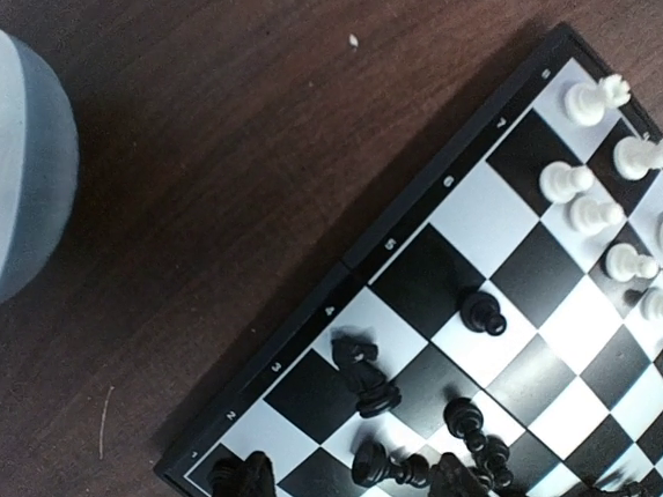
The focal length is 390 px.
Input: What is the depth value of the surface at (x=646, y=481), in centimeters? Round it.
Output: about 14 centimeters
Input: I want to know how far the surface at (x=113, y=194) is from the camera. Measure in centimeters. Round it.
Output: about 16 centimeters
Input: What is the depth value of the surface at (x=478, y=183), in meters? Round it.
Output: about 0.14 meters
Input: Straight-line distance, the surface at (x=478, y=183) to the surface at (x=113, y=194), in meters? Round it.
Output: about 0.16 meters
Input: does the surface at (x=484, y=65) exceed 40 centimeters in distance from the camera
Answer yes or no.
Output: no
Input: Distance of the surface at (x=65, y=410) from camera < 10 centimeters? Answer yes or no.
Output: no
